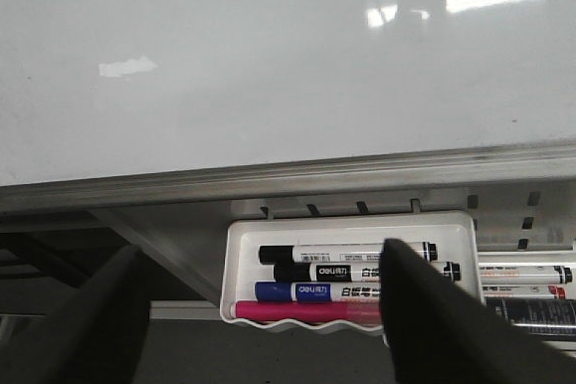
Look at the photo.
Distance from the jaw tips to the marker at (307, 253) along the approach axis?
About 0.246 meters, forward only.

Left/right offset of the marker at (307, 253) with respect to the end effector?
0.041 meters right, approximately.

